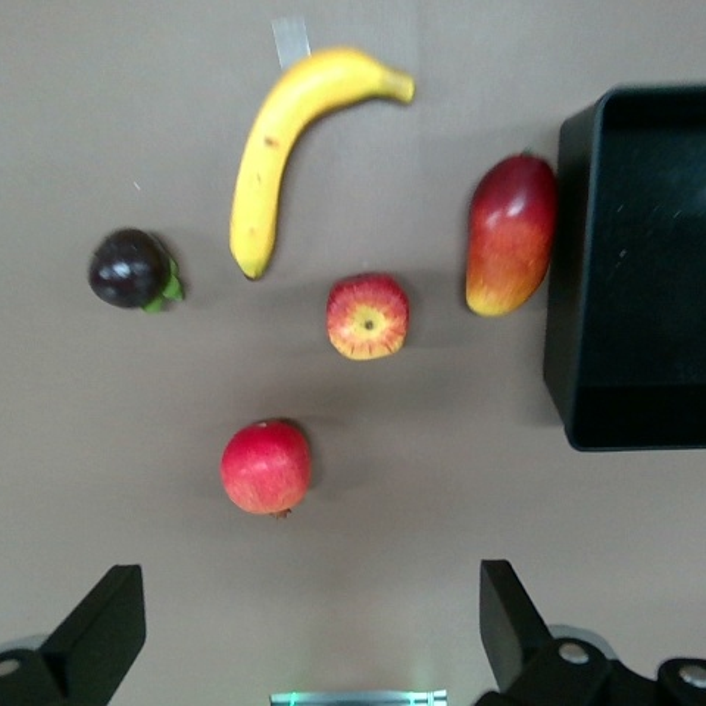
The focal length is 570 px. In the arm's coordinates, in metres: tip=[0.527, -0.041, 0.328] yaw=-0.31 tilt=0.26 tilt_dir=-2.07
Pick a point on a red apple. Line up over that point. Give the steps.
Red apple: pixel (368, 305)
Spot straight below the gripper: (355, 319)
Gap right in the picture: about 0.009 m
Gap up in the picture: about 0.010 m
Picture right, in the arm's axes = (cos(yaw), sin(yaw)) = (cos(-0.31), sin(-0.31)) = (0.952, -0.305)
Picture up, in the arm's axes = (-sin(yaw), cos(yaw)) = (0.305, 0.952)
Move = gap right * picture right + gap up * picture up = 0.009 * (0.952, -0.305) + 0.010 * (0.305, 0.952) = (0.012, 0.007) m
New position = tip + move = (0.527, -0.041) + (0.012, 0.007) = (0.539, -0.034) m
Length of the move = sqrt(0.012^2 + 0.007^2) = 0.014 m
Lined up before the move (within 0.02 m)? 0.014 < 0.02, so yes
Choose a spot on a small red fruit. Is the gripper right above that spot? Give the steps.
Small red fruit: pixel (266, 459)
Spot straight below the gripper: (355, 319)
Gap right in the picture: about -0.074 m
Gap up in the picture: about -0.118 m
Picture right, in the arm's axes = (cos(yaw), sin(yaw)) = (cos(-0.31), sin(-0.31)) = (0.952, -0.305)
Picture up, in the arm's axes = (-sin(yaw), cos(yaw)) = (0.305, 0.952)
Move = gap right * picture right + gap up * picture up = -0.074 * (0.952, -0.305) + (-0.118) * (0.305, 0.952) = (-0.106, -0.090) m
New position = tip + move = (0.527, -0.041) + (-0.106, -0.090) = (0.421, -0.131) m
Length of the move = sqrt((-0.106)^2 + (-0.090)^2) = 0.139 m
Lined up (within 0.02 m)? 0.139 >= 0.02, so no
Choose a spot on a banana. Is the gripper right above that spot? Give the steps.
Banana: pixel (339, 77)
Spot straight below the gripper: (355, 319)
Gap right in the picture: about -0.011 m
Gap up in the picture: about 0.166 m
Picture right, in the arm's axes = (cos(yaw), sin(yaw)) = (cos(-0.31), sin(-0.31)) = (0.952, -0.305)
Picture up, in the arm's axes = (-sin(yaw), cos(yaw)) = (0.305, 0.952)
Move = gap right * picture right + gap up * picture up = -0.011 * (0.952, -0.305) + 0.166 * (0.305, 0.952) = (0.040, 0.161) m
New position = tip + move = (0.527, -0.041) + (0.040, 0.161) = (0.567, 0.120) m
Length of the move = sqrt(0.040^2 + 0.161^2) = 0.166 m
Lined up (within 0.02 m)? 0.166 >= 0.02, so no
